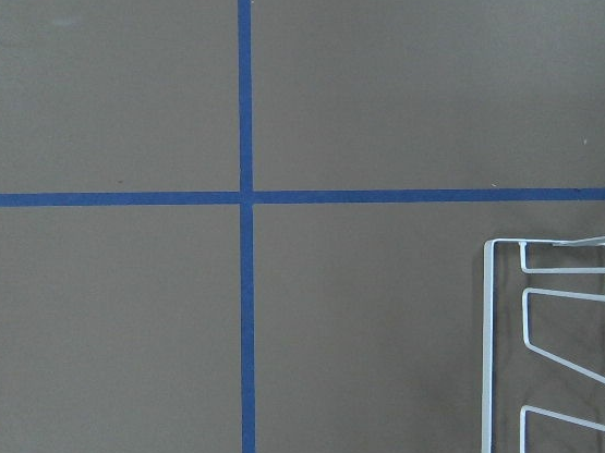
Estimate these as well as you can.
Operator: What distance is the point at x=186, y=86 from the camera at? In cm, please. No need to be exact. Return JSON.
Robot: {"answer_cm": 40}
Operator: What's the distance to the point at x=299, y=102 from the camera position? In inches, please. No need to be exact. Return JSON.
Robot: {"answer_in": 16}
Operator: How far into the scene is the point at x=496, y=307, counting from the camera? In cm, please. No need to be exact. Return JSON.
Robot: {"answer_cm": 40}
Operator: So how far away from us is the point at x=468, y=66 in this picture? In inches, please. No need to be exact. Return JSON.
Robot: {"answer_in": 16}
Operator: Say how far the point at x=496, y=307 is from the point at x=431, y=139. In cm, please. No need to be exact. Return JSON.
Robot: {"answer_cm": 14}
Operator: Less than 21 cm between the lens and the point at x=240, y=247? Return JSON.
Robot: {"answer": false}
